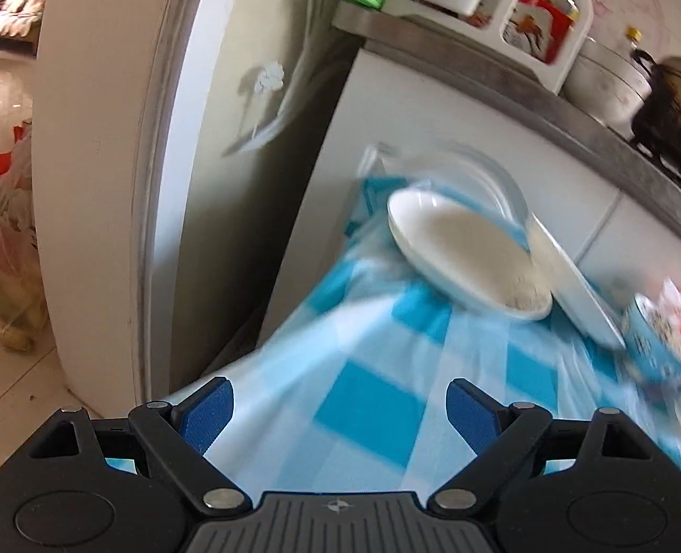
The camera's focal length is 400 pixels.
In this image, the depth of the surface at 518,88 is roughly 40 centimetres.
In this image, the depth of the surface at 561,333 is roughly 36 centimetres.
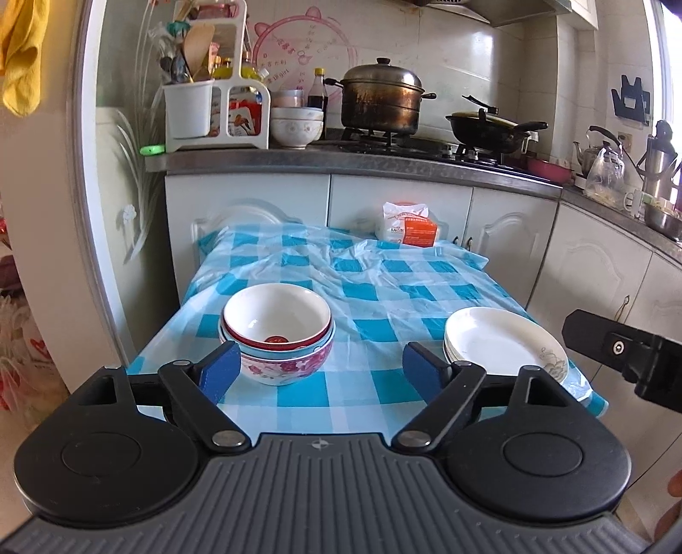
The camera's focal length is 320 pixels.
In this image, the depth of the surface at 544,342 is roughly 35 centimetres.
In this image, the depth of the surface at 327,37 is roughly 96 centimetres.
